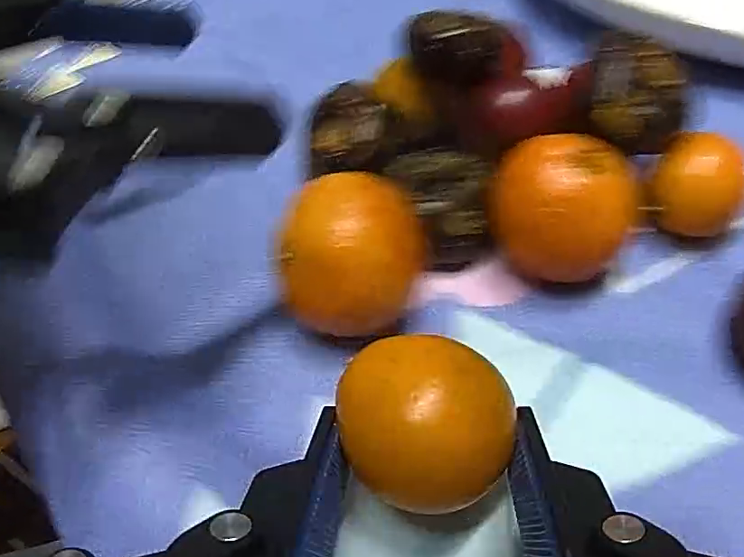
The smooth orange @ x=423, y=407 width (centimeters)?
3.4 centimeters
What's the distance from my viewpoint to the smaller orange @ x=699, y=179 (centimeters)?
16.2 centimeters
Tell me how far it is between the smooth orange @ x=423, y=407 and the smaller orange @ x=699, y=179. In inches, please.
4.8 inches
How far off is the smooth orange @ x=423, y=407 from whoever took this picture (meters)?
0.100 meters
